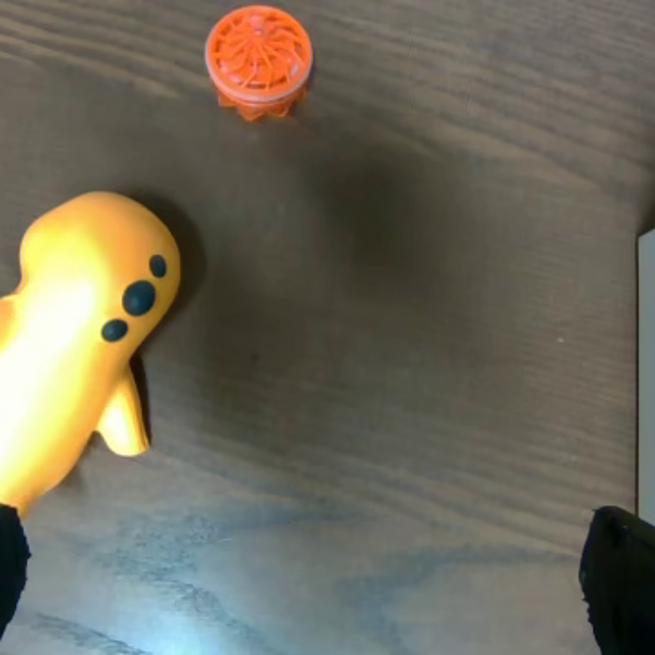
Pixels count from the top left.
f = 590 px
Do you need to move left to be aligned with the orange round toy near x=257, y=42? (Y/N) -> Y.
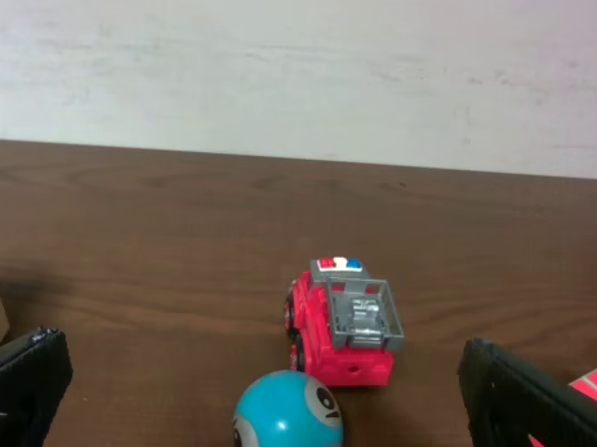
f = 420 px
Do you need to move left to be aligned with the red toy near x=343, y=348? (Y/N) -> N.
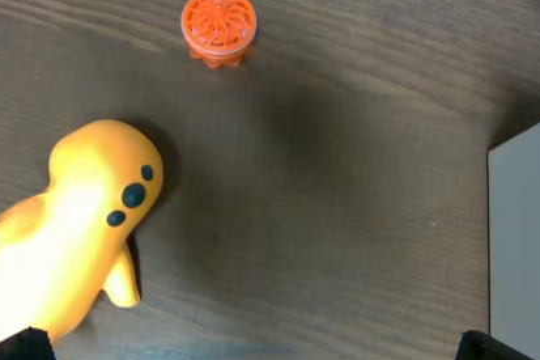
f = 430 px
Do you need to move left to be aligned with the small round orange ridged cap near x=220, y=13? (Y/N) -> Y.
